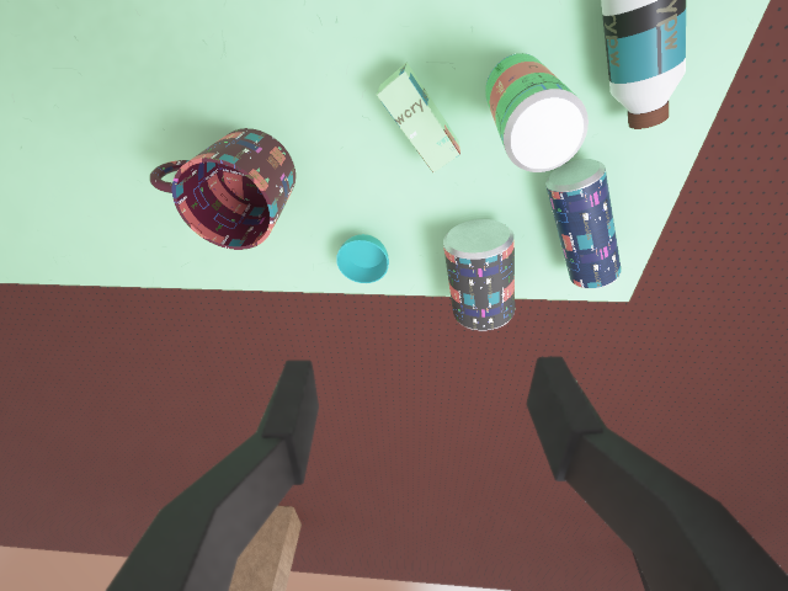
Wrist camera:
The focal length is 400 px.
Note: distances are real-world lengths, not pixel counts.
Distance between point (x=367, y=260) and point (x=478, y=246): 150 mm
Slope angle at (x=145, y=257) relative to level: 0 deg
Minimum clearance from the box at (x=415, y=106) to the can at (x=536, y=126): 40 mm
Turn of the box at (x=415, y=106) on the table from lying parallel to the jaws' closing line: 52 deg
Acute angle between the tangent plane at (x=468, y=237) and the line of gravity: 0 deg
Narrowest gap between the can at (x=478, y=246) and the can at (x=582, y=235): 43 mm
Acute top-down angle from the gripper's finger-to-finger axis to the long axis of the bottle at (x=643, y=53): 66 deg
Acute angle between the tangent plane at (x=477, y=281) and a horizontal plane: 9 deg
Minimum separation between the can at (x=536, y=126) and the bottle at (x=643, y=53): 44 mm
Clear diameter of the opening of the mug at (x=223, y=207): 85 mm
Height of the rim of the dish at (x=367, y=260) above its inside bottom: 23 mm
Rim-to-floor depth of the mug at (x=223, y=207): 81 mm
